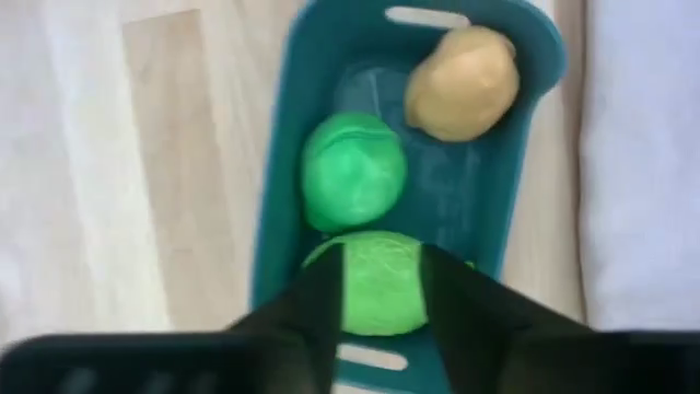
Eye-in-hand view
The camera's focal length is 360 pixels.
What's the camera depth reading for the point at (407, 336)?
That's 16.1 cm.

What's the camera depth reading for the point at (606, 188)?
That's 17.0 cm.

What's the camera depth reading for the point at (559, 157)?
That's 18.1 cm.

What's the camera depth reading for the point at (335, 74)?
That's 17.3 cm.

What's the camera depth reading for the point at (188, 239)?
That's 20.6 cm.

